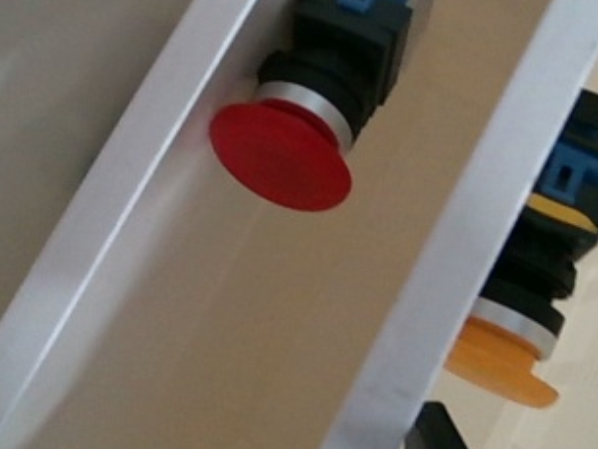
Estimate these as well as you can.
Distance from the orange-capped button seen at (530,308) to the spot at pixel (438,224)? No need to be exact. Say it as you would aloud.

Seven centimetres.

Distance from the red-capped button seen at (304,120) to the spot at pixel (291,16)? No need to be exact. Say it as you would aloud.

Three centimetres.

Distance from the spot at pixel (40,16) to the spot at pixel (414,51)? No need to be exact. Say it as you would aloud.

Eleven centimetres.

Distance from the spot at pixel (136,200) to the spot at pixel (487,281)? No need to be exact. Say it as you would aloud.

Nine centimetres.

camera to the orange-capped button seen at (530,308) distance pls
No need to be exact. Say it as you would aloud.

Twenty centimetres.

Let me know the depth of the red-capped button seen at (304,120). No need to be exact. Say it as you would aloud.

Eighteen centimetres.

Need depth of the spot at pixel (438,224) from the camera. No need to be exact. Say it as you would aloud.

Fourteen centimetres.

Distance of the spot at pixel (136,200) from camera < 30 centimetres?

Yes.

